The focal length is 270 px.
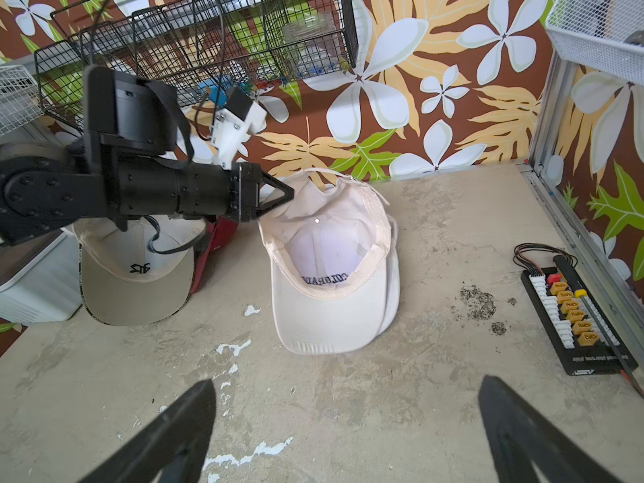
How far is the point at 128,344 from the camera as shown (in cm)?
54.6

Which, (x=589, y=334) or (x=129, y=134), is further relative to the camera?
(x=589, y=334)

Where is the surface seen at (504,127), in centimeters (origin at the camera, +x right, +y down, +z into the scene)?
(41.0, -23.8, 57.1)

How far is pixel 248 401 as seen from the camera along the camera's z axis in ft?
1.319

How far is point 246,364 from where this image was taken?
1.447 ft

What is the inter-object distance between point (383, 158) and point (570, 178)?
391mm

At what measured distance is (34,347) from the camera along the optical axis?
2.032 ft

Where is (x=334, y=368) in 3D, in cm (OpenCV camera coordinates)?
(2.0, 17.2, 39.3)

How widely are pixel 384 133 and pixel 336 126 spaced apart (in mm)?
115

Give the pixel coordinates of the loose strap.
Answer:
(353, 176)

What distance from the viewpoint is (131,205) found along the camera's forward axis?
279 millimetres

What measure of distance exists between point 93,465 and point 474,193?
2.503 feet

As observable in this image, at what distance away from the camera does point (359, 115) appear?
0.608 m

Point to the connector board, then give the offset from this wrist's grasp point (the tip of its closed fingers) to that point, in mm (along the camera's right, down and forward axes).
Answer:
[575,317], offset (313, 39, 220)

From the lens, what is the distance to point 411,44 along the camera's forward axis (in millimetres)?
503

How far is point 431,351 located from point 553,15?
40.1cm

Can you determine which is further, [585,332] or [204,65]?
[204,65]

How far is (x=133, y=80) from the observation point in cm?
24.9

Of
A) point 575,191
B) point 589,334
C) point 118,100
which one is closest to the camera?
point 118,100
